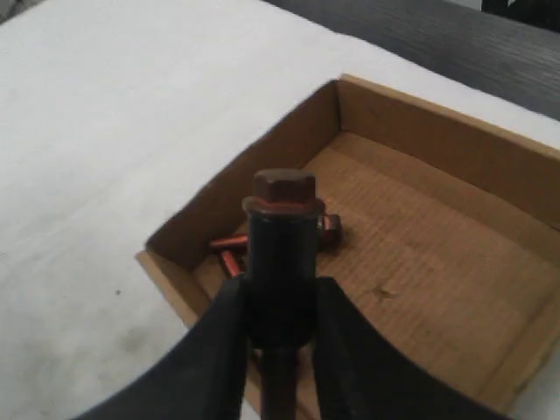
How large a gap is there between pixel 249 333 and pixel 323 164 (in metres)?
0.17

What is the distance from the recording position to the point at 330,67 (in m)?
0.33

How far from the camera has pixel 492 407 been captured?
0.16 metres

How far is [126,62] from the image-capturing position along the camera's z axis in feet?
1.36

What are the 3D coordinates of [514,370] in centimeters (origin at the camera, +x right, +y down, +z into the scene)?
(8.9, 6.8, 16.4)

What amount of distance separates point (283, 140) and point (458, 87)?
0.12 meters

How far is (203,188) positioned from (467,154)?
0.14 meters

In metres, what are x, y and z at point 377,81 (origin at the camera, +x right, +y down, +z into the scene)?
(0.068, -0.075, 0.301)

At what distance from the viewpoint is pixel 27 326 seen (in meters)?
0.25

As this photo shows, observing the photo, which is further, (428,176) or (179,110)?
(179,110)

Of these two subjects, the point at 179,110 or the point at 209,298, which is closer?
the point at 209,298

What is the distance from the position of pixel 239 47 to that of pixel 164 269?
0.777 ft

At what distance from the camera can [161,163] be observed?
309 millimetres

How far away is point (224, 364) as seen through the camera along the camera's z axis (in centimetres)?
7.6

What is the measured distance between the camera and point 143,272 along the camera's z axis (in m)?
0.25

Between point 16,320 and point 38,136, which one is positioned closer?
point 16,320

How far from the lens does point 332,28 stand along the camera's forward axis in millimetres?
357

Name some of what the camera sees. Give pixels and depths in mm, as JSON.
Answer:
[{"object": "cardboard box", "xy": [437, 140], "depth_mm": 225}, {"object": "copper-coloured bolt", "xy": [283, 186], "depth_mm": 107}]
